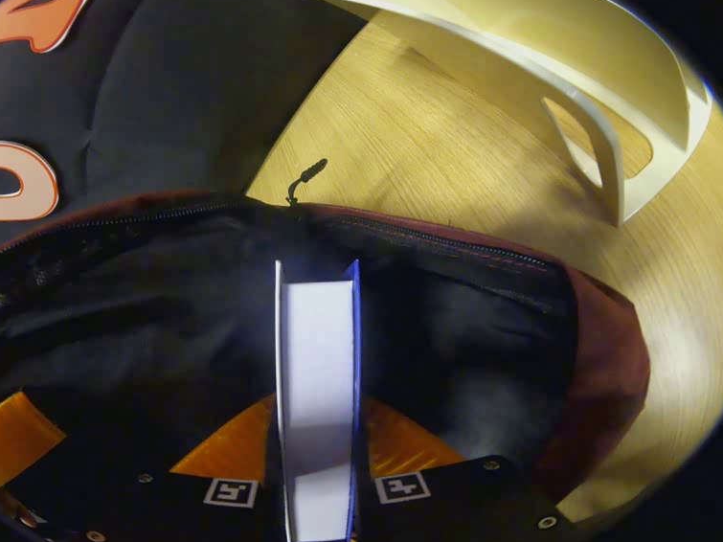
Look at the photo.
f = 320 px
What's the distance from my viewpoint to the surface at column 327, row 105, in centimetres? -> 38.5 centimetres.
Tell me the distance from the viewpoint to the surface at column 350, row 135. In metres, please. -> 0.347 metres.
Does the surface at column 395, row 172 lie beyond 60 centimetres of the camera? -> No.
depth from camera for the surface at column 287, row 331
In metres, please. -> 0.122 metres.
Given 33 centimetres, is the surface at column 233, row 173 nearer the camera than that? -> No.
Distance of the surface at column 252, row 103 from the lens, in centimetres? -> 37.9 centimetres.
